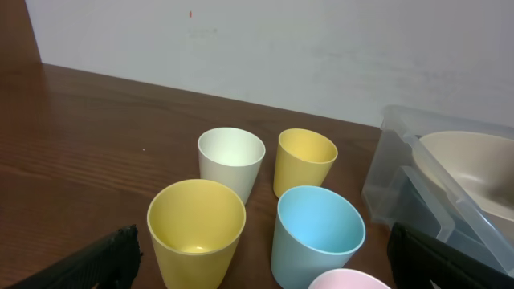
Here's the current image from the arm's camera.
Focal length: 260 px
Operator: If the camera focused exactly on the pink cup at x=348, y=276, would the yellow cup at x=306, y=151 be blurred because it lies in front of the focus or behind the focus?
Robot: behind the focus
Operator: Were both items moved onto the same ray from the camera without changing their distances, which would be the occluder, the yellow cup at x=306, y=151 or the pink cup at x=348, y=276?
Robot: the pink cup
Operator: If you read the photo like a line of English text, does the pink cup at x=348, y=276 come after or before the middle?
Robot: after
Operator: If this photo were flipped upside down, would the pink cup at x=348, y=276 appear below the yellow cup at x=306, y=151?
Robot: no
